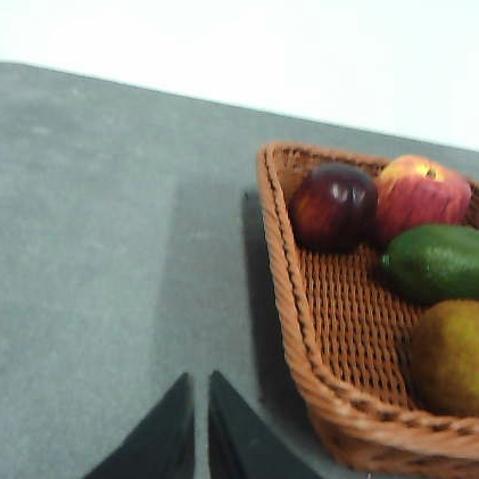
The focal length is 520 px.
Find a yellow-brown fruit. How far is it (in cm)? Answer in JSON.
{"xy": [473, 361], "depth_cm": 25.0}
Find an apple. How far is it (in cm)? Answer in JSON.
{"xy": [422, 196], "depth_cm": 36.7}
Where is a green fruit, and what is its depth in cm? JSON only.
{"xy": [445, 262], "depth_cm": 33.0}
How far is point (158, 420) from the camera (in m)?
0.098
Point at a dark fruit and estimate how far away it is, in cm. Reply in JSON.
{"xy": [333, 206], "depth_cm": 36.3}
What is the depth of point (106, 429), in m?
0.237
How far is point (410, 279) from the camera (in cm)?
34.1
